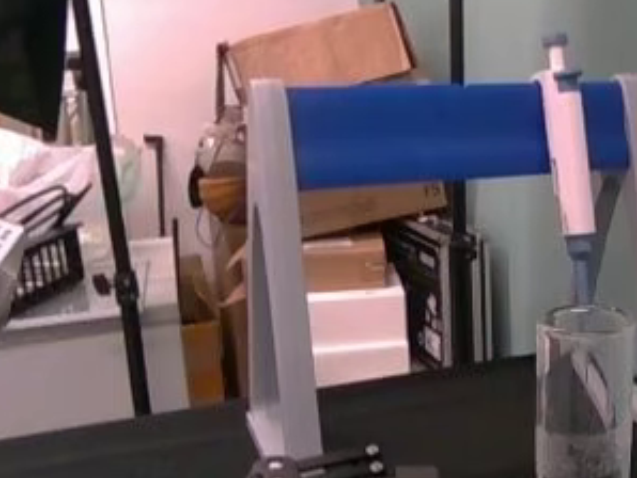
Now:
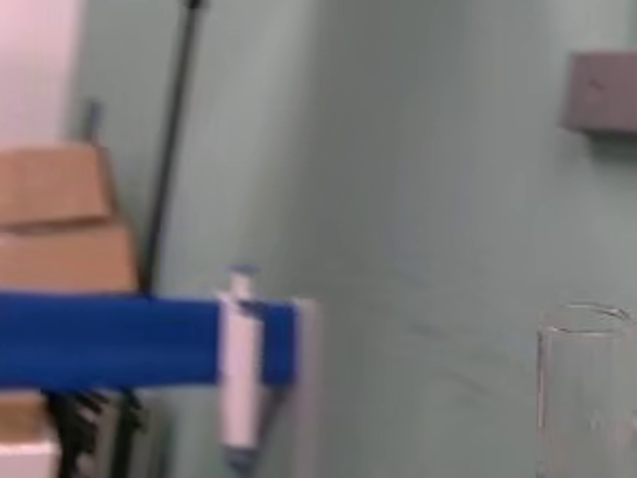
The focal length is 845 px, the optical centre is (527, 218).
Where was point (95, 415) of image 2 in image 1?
[432, 258]
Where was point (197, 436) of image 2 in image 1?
[527, 265]
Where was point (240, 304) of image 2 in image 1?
[557, 78]
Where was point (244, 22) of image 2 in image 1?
out of view
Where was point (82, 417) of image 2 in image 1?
[422, 263]
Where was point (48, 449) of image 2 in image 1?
[397, 291]
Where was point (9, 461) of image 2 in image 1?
[367, 304]
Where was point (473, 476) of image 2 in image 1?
out of view
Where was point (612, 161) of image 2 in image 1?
out of view
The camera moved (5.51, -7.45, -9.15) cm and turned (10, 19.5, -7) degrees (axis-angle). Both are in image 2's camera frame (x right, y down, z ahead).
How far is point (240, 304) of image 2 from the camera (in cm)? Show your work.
In image 1: (557, 78)
Lens distortion: small
Corrected for the turn = (557, 78) rotated by (-10, -19.5, 7) degrees = (271, 212)
Shift in y = 212 − 304 = -92 px
Pixels from centre = 212 − 218 = -6 px
Depth = (focal length × move down − pixels from centre × move ahead) / shift = (845 × (-7.45) − (-6) × (-9.15)) / (-92) = (-6295.25 − 54.9) / (-92) = -6350.15 / (-92) = 69.0 cm
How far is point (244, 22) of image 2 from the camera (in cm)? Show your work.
In image 1: out of view, so can't triangulate
Depth ≈ 163.7 cm
